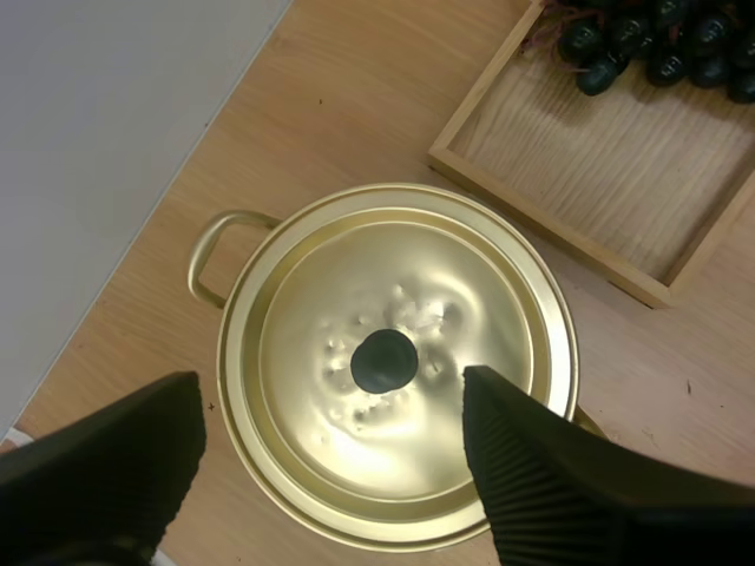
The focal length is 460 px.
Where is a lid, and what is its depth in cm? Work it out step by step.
Location: (448, 388)
Opposite edges: (278, 506), (503, 220)
Size in the image = sqrt((503 - 278)^2 + (506 - 220)^2) = 364 px
Real size ≈ 17.1 cm
Distance from the camera = focal length * real size / size in the image = 460 * 17.1 / 364 = 21.6 cm
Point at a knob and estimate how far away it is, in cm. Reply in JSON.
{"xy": [385, 360], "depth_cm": 19.1}
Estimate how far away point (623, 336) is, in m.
0.270
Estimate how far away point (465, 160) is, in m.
0.267
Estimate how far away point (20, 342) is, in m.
0.287
